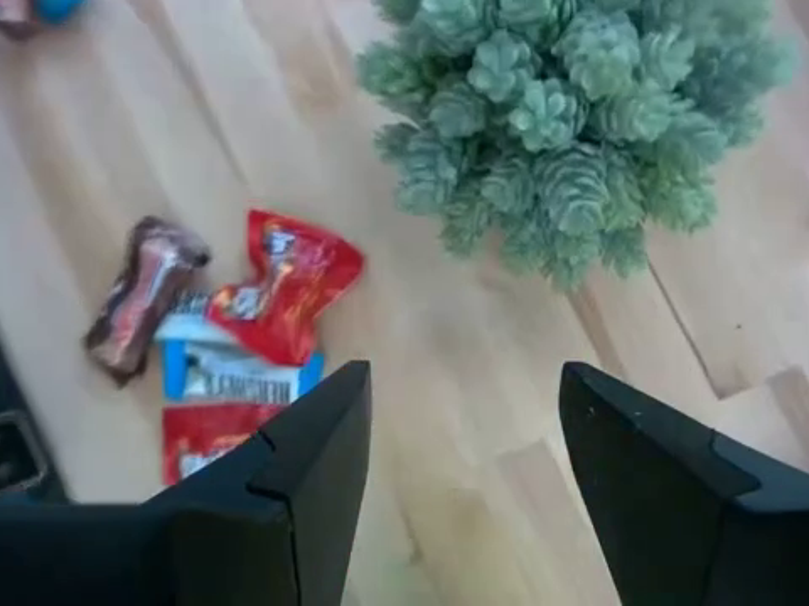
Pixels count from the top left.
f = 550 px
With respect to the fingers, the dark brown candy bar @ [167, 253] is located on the left.
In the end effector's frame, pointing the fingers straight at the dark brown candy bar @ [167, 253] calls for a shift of 0.154 m left and 0.026 m down.
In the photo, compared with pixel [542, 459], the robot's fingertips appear higher.
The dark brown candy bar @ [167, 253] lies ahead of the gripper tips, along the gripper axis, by 0.193 m.
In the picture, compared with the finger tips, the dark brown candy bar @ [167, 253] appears higher.
